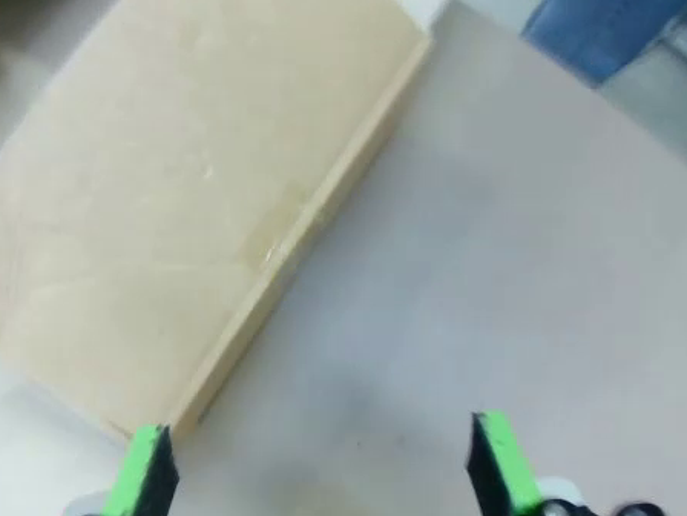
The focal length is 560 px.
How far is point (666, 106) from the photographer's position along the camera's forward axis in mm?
1285

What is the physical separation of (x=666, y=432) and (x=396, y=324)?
0.708 feet

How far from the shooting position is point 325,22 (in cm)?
24.0

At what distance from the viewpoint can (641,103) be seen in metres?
1.279

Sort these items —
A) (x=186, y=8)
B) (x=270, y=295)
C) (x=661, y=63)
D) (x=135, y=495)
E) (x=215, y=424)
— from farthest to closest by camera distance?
(x=661, y=63) > (x=215, y=424) > (x=270, y=295) > (x=186, y=8) > (x=135, y=495)

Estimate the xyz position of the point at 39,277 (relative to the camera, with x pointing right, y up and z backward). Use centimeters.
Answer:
(-12.0, -0.7, -19.7)

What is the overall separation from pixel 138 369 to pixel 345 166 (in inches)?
5.10

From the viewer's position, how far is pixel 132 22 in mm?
201

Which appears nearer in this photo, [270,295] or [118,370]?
[118,370]

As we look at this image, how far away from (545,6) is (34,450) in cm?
107.0

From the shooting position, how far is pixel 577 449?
0.332 m

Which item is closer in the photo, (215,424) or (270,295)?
(270,295)

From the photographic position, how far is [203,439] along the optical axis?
1.050ft

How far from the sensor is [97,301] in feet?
0.685

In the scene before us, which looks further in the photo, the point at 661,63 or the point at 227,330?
the point at 661,63

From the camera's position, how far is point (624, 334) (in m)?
0.351

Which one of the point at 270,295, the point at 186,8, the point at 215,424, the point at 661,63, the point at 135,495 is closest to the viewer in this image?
the point at 135,495

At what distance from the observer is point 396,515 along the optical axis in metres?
0.317

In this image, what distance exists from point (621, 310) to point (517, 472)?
29.0cm

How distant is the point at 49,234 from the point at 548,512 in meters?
0.195

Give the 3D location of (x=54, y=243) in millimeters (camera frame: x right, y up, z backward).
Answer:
(-114, 6, -199)

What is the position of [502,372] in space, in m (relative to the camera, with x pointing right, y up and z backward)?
(0.102, -0.072, -0.340)

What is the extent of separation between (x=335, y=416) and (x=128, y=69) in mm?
229
